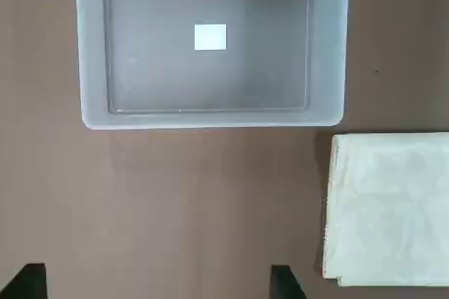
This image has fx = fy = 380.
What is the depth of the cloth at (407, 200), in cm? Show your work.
Physical size ≈ 23.6 cm
Edges: (407, 134), (407, 284)
Size in pixels = 284 - 134 = 150 px
Depth = focal length * physical size / size in pixels = 380 * 23.6 / 150 = 59.8 cm
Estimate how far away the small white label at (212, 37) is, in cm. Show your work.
Physical size ≈ 4.4 cm
Edges: (195, 37), (225, 37)
Size in pixels = 225 - 195 = 30 px
Depth = focal length * physical size / size in pixels = 380 * 4.4 / 30 = 55.7 cm
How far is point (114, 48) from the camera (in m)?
0.56
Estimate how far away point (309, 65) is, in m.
0.56
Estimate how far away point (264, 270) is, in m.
0.60
